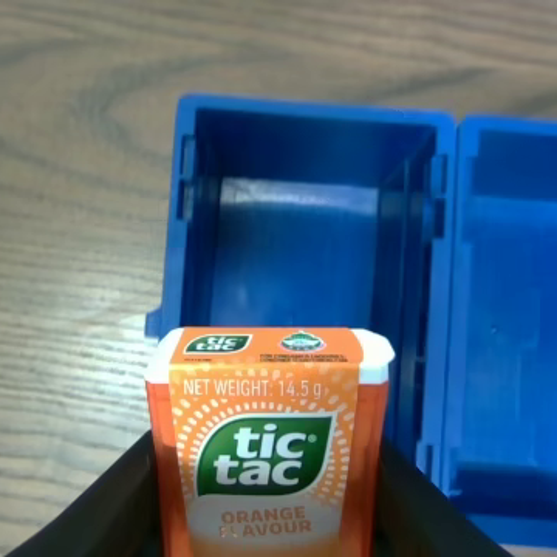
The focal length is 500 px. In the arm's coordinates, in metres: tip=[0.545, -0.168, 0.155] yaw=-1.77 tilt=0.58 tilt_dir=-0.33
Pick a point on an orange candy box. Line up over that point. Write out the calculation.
Orange candy box: pixel (271, 443)
Spot straight below the gripper: (258, 465)
Error right in the picture ≈ 0.001 m
Error up in the picture ≈ 0.009 m
Picture right, in the arm's axes = (cos(yaw), sin(yaw)) = (cos(-1.77), sin(-1.77)) = (-0.198, -0.980)
Picture up, in the arm's axes = (-sin(yaw), cos(yaw)) = (0.980, -0.198)
Move = error right · picture right + error up · picture up = 0.001 · (-0.198, -0.980) + 0.009 · (0.980, -0.198) = (0.009, -0.003) m
Target = tip + move = (0.545, -0.168) + (0.009, -0.003) = (0.554, -0.171) m
Length of the move = √(0.009² + (-0.003)²) = 0.009 m
Lined up before the move (within 0.02 m)? 0.009 < 0.02, so yes
